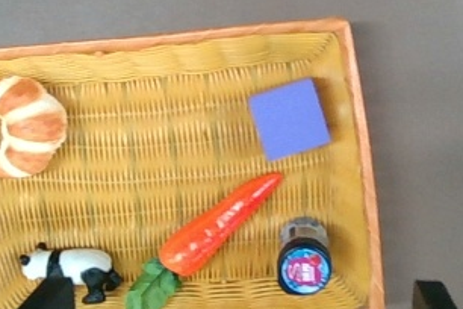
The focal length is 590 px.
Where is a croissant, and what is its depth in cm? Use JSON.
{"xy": [31, 114], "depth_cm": 55.0}
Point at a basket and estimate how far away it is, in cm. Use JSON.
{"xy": [162, 140], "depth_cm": 59.7}
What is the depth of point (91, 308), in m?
0.575
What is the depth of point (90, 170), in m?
0.599
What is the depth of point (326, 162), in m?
0.583
